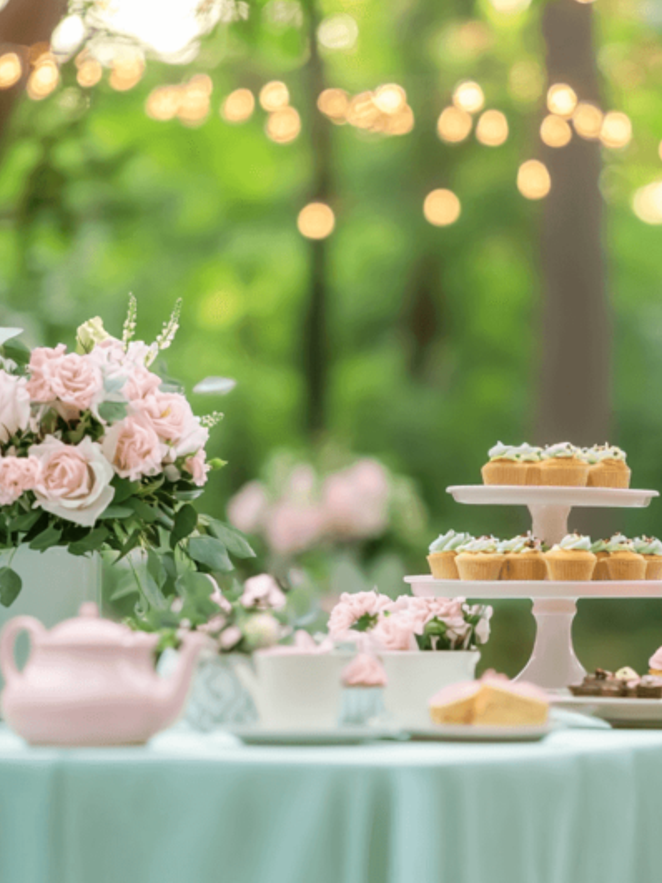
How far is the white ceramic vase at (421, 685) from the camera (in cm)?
239.1
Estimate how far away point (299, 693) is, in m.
2.16
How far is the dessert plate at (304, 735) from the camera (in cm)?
215.2
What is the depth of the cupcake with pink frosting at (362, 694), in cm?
225.0
